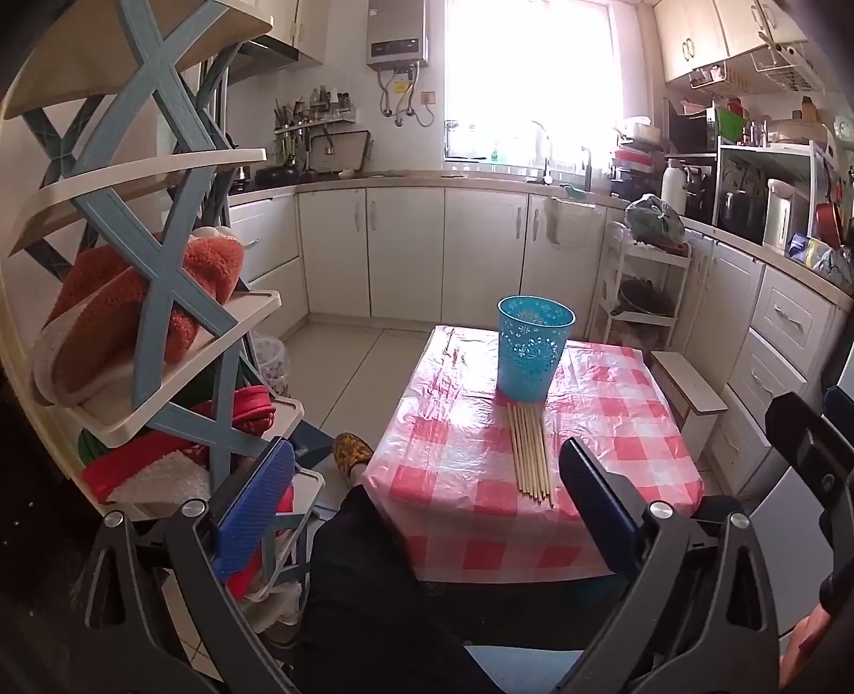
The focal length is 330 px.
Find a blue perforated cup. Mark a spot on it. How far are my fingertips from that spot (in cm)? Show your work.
Where the fingertips would meet: pixel (423, 432), depth ≈ 13.1 cm
Blue perforated cup: pixel (535, 326), depth ≈ 47.4 cm
Ahead = object depth - fingertip depth = 47.4 - 13.1 = 34.3 cm
Right of the fingertips ≈ 16.7 cm
Down from the fingertips ≈ -6.6 cm
Straight-line distance = √(ahead² + right² + down²) = √(34.3² + 16.7² + (-6.6)²) = 38.7 cm
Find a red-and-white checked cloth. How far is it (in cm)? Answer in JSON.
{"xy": [440, 475], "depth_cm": 40.7}
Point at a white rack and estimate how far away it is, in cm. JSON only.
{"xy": [621, 246], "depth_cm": 106.0}
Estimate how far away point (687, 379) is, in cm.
86.3
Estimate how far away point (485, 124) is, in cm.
158.3
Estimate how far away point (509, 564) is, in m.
0.374
